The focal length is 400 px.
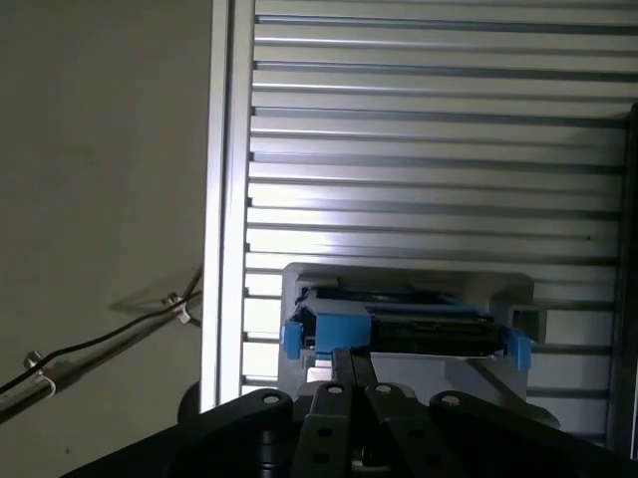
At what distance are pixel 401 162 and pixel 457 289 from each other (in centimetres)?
11.9

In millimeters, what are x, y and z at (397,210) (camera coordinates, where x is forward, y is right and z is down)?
(341, 68, -29)

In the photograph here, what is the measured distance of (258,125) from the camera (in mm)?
344

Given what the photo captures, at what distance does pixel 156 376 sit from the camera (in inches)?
45.11

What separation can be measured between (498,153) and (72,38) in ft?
4.223

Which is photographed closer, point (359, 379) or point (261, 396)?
point (261, 396)

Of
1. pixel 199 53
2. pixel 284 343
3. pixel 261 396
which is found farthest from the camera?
pixel 199 53

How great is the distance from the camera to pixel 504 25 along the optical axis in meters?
0.335

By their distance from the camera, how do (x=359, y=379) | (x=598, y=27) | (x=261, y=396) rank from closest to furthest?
(x=261, y=396)
(x=359, y=379)
(x=598, y=27)

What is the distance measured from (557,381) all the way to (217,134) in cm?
36.6

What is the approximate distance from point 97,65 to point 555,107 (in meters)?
1.226

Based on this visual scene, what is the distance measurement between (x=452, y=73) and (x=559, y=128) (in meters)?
0.104

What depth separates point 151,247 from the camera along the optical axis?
44.59 inches

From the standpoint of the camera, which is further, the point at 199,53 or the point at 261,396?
the point at 199,53

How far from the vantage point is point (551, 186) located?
0.337 meters

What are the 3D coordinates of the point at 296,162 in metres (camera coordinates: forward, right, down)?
(0.343, -0.019, -0.071)

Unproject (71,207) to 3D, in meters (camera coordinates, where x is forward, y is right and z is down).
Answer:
(1.133, -0.716, -0.107)

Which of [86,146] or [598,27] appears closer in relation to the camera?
[598,27]

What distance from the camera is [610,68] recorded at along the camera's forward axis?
13.12 inches

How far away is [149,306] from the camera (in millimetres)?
1136

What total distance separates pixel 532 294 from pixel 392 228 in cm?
13.4

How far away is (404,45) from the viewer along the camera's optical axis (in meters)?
0.338

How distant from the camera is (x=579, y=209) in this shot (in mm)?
337
